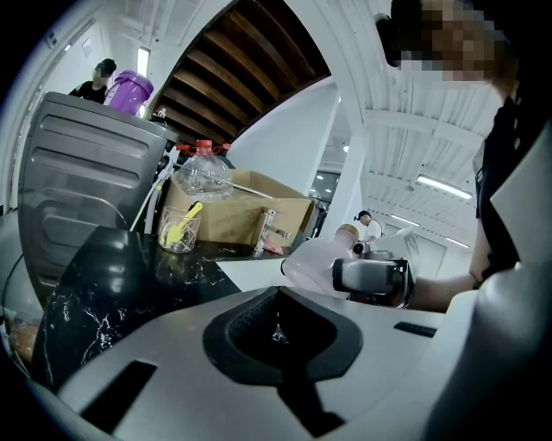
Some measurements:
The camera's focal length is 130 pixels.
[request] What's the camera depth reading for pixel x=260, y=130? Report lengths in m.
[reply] 1.7 m.
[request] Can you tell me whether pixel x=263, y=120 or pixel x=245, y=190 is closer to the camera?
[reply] Pixel x=245, y=190.
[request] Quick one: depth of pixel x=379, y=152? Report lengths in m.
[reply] 2.1 m.
